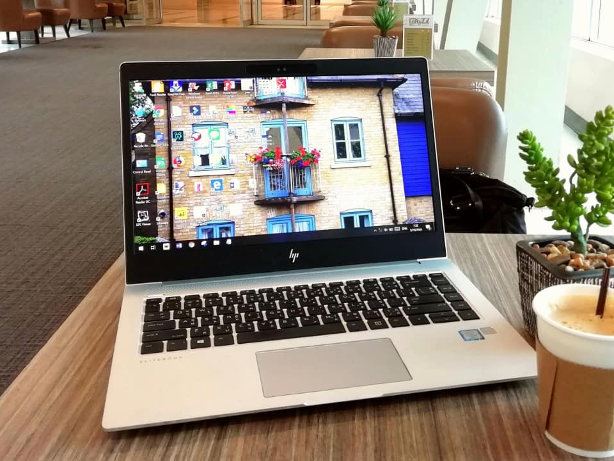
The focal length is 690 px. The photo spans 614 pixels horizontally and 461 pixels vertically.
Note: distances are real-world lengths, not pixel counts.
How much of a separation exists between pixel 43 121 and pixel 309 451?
5.23 metres

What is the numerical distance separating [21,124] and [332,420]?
512 cm

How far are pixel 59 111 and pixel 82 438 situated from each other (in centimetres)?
547

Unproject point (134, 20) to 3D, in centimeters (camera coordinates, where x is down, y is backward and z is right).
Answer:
(-411, -1359, -337)

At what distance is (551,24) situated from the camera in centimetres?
325

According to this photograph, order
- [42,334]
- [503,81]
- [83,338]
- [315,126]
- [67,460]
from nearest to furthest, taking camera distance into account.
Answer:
[67,460], [83,338], [315,126], [42,334], [503,81]

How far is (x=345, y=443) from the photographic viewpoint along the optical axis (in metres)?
0.62

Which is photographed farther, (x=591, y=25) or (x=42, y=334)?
(x=591, y=25)

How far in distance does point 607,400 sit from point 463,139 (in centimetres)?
127

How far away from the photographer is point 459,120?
1.76 m

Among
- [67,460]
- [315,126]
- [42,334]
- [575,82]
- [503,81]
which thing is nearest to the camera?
[67,460]

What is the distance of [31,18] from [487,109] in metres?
9.08

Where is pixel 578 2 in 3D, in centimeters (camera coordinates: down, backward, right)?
(-205, -621, 245)

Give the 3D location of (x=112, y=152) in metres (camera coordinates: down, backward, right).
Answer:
(-0.51, -4.55, -1.27)

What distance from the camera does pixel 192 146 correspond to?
3.06 feet

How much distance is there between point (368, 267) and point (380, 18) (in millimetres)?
2585

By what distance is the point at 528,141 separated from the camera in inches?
28.4

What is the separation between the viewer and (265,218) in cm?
93

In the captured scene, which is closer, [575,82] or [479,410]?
[479,410]

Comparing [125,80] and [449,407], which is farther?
[125,80]

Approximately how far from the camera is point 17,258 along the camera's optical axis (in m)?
2.87

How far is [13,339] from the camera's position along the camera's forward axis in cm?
225

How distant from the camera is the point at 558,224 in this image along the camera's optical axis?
73 centimetres
